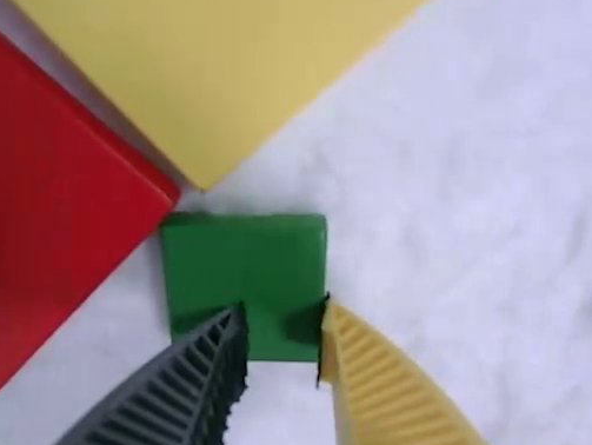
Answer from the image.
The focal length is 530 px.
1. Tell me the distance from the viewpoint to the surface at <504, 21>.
Maybe 103 mm.
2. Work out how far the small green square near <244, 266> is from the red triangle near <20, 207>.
It's about 49 mm.
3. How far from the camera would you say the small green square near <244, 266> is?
Close to 118 mm.
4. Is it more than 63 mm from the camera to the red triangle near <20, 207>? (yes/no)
Yes
